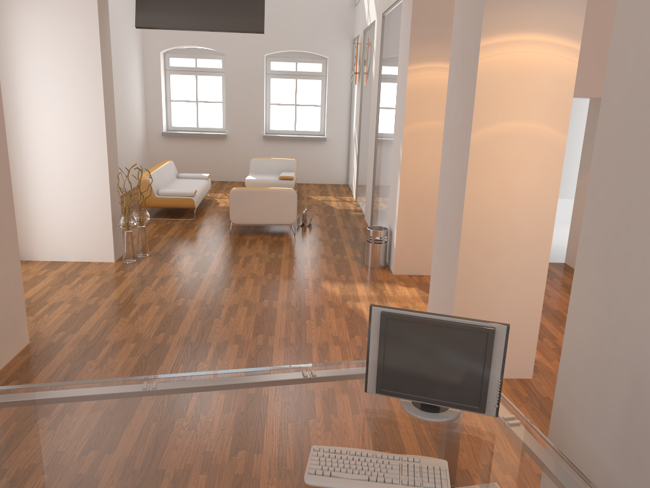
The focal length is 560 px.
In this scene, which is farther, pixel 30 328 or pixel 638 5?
pixel 30 328

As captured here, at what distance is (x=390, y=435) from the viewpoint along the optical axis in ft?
6.80

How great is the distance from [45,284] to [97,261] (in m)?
0.81

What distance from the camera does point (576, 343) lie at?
7.25 feet

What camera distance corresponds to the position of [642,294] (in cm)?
179

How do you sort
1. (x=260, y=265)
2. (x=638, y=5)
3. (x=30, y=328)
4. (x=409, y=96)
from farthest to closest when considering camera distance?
(x=260, y=265) > (x=409, y=96) > (x=30, y=328) > (x=638, y=5)

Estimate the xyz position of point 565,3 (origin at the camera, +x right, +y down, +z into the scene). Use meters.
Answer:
(1.46, -1.46, 3.42)

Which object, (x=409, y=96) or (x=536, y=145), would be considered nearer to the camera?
(x=536, y=145)

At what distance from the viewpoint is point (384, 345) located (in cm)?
219

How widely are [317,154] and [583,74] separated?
6.87 m

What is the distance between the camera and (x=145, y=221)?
21.3ft

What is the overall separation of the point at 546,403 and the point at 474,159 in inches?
66.7

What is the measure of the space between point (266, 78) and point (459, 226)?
29.9 ft

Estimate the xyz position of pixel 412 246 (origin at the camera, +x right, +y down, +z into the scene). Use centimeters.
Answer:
(97, 3, 624)

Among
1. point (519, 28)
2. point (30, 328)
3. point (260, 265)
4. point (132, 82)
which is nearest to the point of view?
point (519, 28)

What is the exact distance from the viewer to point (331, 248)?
7.26 meters

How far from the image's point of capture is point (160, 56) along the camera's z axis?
452 inches

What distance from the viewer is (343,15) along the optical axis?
11376 millimetres

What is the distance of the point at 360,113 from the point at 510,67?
22.1ft

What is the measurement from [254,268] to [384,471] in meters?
4.65

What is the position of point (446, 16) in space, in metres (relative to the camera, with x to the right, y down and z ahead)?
(1.21, -2.27, 5.62)

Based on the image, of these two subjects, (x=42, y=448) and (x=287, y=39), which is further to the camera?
(x=287, y=39)

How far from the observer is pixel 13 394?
225cm
